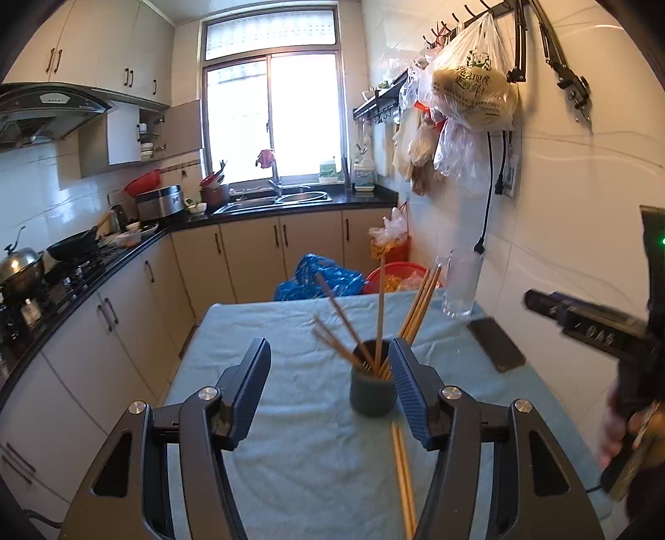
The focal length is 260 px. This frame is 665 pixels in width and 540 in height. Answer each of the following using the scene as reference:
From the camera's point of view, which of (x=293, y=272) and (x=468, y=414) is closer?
(x=468, y=414)

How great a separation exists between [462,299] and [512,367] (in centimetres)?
20.7

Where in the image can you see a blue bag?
(320,278)

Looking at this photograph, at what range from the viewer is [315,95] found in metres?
1.67

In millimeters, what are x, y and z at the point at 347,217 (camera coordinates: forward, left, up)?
(1483, -101, 354)

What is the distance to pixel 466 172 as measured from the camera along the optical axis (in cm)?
64.5

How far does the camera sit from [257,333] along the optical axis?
21.33 inches

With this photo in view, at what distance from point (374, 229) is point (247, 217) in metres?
0.73

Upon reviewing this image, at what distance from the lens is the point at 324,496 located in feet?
0.77

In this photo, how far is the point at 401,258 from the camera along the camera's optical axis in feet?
4.48

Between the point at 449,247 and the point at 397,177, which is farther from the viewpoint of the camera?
the point at 397,177

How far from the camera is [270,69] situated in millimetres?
1509

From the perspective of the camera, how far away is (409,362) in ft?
0.34

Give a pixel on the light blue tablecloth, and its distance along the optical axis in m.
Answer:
[299,457], 0.287 m

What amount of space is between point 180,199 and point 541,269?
1873mm

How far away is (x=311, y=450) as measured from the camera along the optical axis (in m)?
0.30

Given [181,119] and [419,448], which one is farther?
[181,119]

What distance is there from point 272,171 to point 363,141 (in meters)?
0.76

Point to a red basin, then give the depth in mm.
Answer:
(395, 276), 1075 mm

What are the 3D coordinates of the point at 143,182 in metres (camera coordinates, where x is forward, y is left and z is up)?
(1.417, 1.379, 0.695)

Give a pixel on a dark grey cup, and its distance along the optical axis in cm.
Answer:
(371, 393), 31.8 cm
